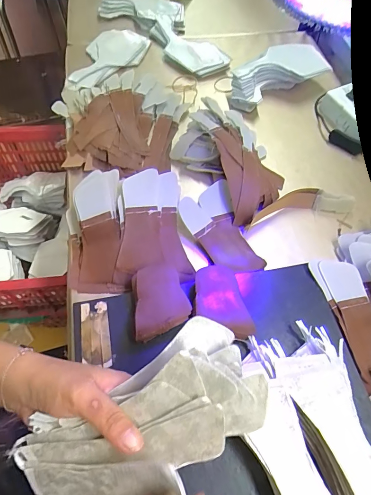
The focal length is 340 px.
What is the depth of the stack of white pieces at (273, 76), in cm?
62.8
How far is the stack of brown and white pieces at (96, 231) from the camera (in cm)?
44.9
